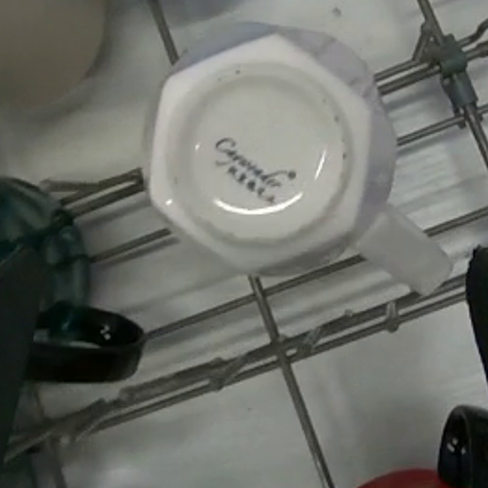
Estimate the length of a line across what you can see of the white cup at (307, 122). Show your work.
Physical span ≈ 6.6 cm
Opposite edges: (292, 272), (317, 33)
Apparent span = √((317 - 292)² + (272 - 33)²) = 240 px
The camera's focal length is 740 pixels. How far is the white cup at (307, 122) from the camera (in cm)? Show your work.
Depth = focal length · physical span / apparent span = 740 · 6.6 / 240 = 20.4 cm
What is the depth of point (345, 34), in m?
0.346
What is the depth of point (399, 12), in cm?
34.4
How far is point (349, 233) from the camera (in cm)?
19.8
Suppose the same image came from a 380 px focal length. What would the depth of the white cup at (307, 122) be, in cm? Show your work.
Depth = focal length · physical span / apparent span = 380 · 6.6 / 240 = 10.4 cm
